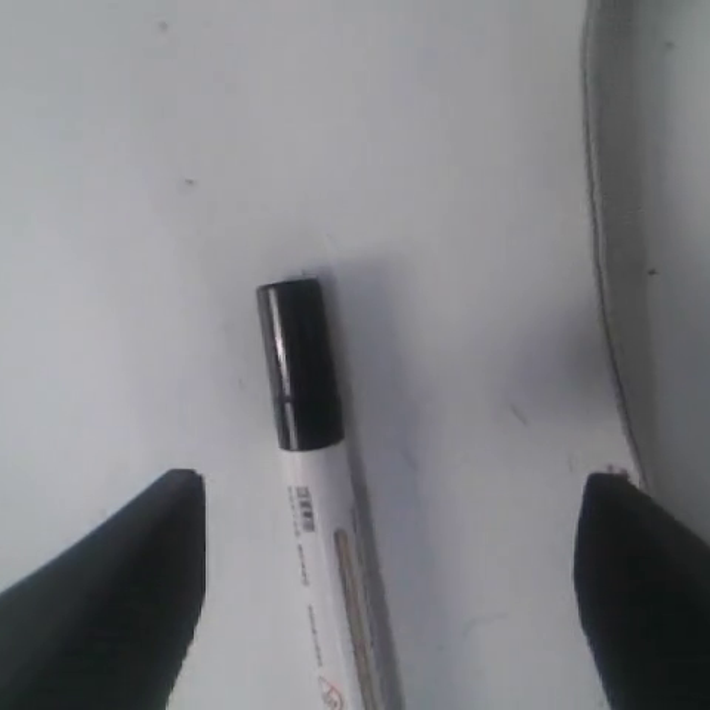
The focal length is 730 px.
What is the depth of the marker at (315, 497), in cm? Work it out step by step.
True span ≈ 1.4 cm
Edges: (289, 501), (352, 492)
Apparent span = sqrt((352 - 289)^2 + (501 - 492)^2) = 64 px
Depth = focal length * true span / apparent span = 730 * 1.4 / 64 = 16.0 cm
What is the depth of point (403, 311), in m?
0.162
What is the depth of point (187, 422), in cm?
16.0
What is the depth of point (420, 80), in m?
0.157
